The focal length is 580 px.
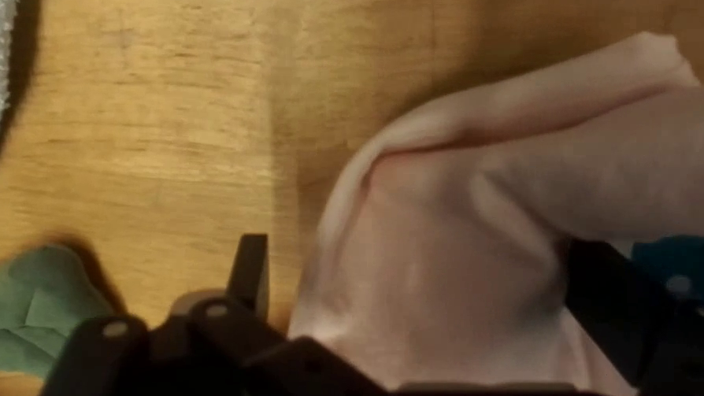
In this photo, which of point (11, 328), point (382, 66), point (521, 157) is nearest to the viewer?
point (521, 157)

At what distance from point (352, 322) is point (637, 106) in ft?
0.31

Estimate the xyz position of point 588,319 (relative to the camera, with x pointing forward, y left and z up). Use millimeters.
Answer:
(155, -61, -31)

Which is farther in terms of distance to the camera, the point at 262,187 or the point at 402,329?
the point at 262,187

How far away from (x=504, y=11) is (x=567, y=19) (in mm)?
17

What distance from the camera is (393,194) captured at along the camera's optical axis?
0.527 ft

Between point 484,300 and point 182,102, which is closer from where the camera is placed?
point 484,300

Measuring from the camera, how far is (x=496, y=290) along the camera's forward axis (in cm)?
16.1

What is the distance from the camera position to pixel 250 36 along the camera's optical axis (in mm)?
175

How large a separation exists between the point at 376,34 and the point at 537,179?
0.06 meters

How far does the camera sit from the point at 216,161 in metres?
0.19

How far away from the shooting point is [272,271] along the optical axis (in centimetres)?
20.6

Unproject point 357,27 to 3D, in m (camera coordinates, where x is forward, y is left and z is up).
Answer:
(0.172, -0.002, 0.051)

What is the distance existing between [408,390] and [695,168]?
9.0 cm

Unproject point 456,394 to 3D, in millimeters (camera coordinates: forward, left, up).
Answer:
(98, -17, -32)

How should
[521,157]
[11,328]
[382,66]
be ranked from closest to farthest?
[521,157], [382,66], [11,328]

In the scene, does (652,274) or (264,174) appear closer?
(652,274)

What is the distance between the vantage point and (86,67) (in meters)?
0.18

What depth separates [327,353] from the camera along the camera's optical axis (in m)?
0.10

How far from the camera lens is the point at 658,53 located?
0.15 m

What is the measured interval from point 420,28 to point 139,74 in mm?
90

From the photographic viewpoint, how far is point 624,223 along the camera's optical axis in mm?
149

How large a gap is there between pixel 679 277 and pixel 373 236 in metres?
0.08
